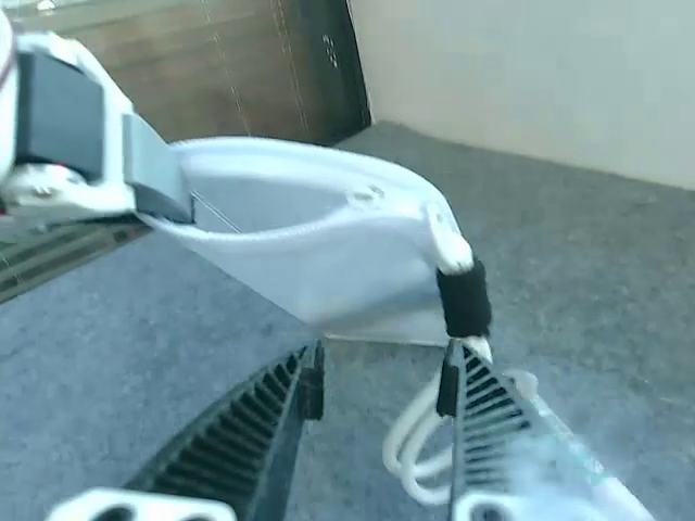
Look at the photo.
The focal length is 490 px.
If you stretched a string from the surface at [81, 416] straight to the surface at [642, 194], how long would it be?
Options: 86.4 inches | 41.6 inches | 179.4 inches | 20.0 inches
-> 20.0 inches
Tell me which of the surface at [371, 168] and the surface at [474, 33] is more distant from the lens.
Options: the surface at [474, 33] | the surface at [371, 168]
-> the surface at [474, 33]
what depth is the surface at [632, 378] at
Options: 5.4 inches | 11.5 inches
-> 11.5 inches
